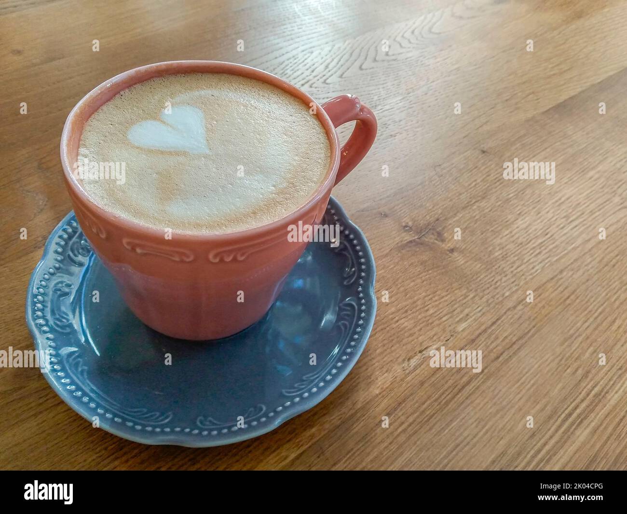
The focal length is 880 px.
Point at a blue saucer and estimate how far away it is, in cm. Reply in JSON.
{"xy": [199, 371], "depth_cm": 33.7}
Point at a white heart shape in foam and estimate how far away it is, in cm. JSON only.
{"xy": [172, 131], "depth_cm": 33.4}
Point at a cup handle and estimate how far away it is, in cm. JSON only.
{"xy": [359, 134], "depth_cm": 36.4}
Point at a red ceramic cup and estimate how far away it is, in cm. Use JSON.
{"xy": [206, 259], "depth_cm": 30.1}
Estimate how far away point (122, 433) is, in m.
0.307
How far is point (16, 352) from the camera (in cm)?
33.8
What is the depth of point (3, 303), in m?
0.352
